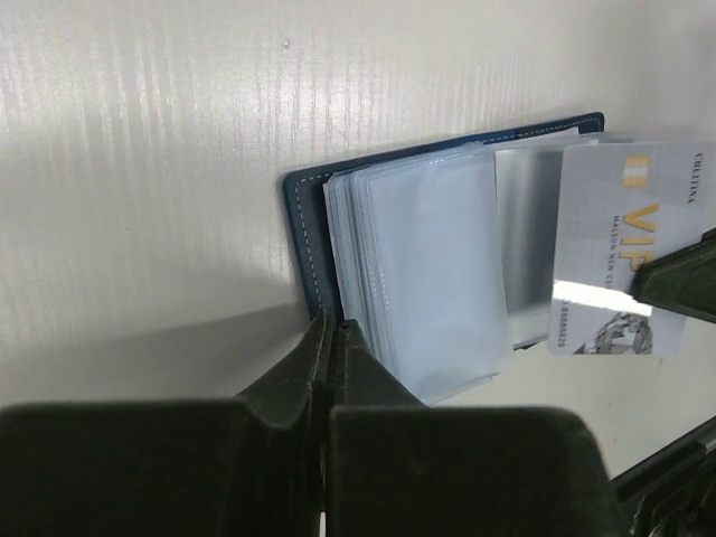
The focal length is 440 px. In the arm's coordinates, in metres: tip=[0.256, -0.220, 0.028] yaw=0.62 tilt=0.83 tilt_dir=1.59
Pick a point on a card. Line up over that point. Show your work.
Card: at (632, 198)
Spot straight below the gripper: (323, 318)
Gap right in the picture ~ 0.103 m
Gap up in the picture ~ 0.042 m
Picture right, in the arm's axes = (cos(yaw), sin(yaw)) = (cos(0.62), sin(0.62)) = (0.814, 0.581)
Picture up, in the arm's axes = (-sin(yaw), cos(yaw)) = (-0.581, 0.814)
Move = gap right * picture right + gap up * picture up = 0.103 * (0.814, 0.581) + 0.042 * (-0.581, 0.814) = (0.059, 0.094) m
New position = tip + move = (0.256, -0.220) + (0.059, 0.094) = (0.315, -0.126) m
Distance to move = sqrt(0.059**2 + 0.094**2) = 0.111 m
Lined up to begin with (within 0.02 m)? 0.111 >= 0.02, so no
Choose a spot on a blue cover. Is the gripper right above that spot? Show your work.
Blue cover: at (302, 185)
Spot straight below the gripper: (323, 318)
Gap right in the picture ~ -0.009 m
Gap up in the picture ~ 0.048 m
Picture right, in the arm's axes = (cos(yaw), sin(yaw)) = (cos(0.62), sin(0.62)) = (0.814, 0.581)
Picture up, in the arm's axes = (-sin(yaw), cos(yaw)) = (-0.581, 0.814)
Move = gap right * picture right + gap up * picture up = -0.009 * (0.814, 0.581) + 0.048 * (-0.581, 0.814) = (-0.035, 0.034) m
New position = tip + move = (0.256, -0.220) + (-0.035, 0.034) = (0.221, -0.186) m
Distance to move = sqrt((-0.035)**2 + 0.034**2) = 0.049 m
Lined up (within 0.02 m)? 0.049 >= 0.02, so no
